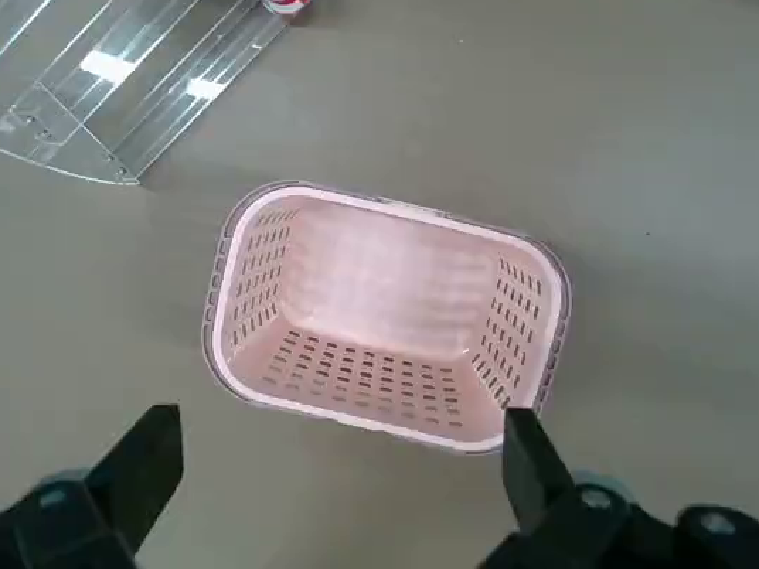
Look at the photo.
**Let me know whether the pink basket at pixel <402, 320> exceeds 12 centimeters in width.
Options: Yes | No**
Yes

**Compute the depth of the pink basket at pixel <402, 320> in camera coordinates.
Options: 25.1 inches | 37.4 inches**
25.1 inches

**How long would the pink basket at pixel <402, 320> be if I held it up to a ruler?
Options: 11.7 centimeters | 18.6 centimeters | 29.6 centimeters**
29.6 centimeters

